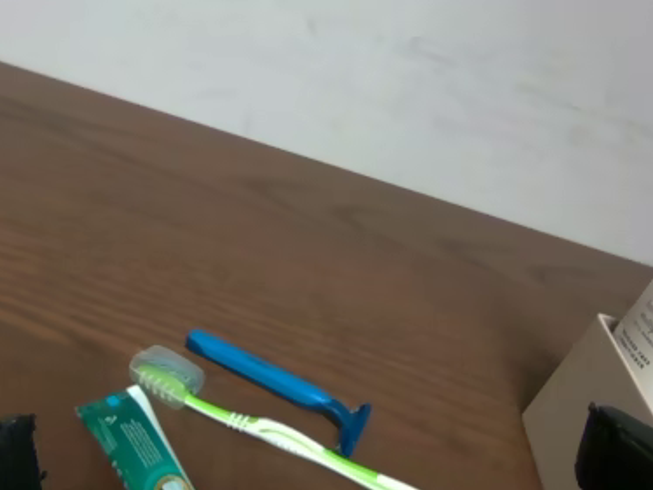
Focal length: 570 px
What distance along the pointing axis separates the jaws from the green toothpaste tube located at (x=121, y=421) (m)? Round it. Answer in a sentence.
Answer:
The green toothpaste tube lies ahead of the gripper tips, along the gripper axis, by 0.13 meters.
Determine how far the end effector tips are from the blue razor. (in m) Round it. Answer in a sentence.
Answer:
The gap from the gripper tips to the blue razor is around 0.24 meters.
How far is the green toothpaste tube displaced sideways from the gripper fingers (m)? Round it. Answer in a sentence.
Answer:
Relative to the jaws, the side-to-side position of the green toothpaste tube is 0.08 meters to the left.
does the gripper need to shift left to line up with the toothbrush located at (x=156, y=379)
Answer:
Yep
